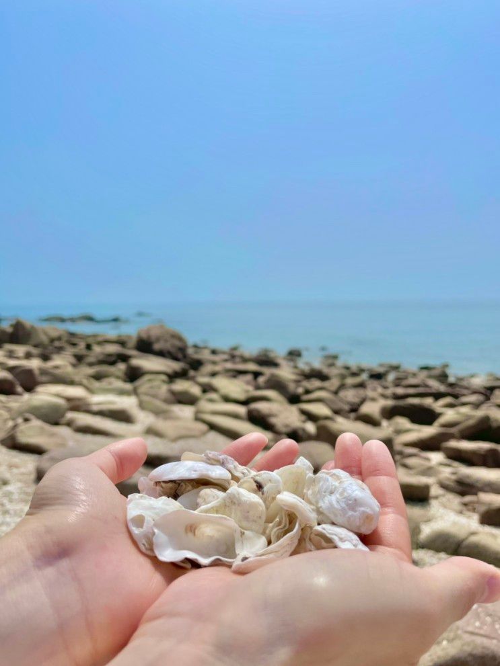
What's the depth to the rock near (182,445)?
about 4.48 m

